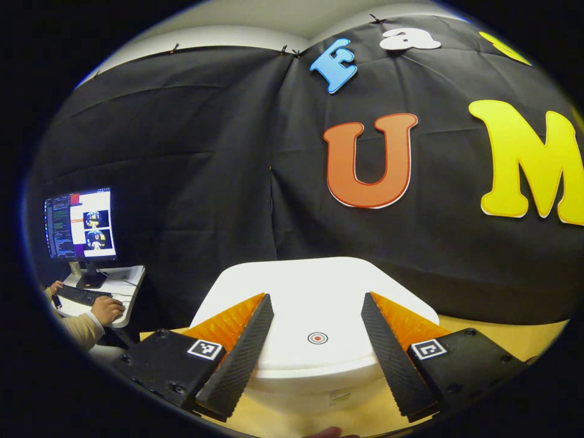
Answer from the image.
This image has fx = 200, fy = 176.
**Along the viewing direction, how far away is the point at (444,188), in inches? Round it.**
That's 13 in.

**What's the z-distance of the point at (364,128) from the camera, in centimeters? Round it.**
Approximately 47 cm.

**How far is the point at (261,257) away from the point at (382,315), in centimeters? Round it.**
Roughly 71 cm in a straight line.

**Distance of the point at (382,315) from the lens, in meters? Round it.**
The point at (382,315) sits about 0.10 m away.

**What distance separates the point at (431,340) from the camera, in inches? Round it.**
2 in.

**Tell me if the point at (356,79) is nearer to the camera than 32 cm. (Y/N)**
N.

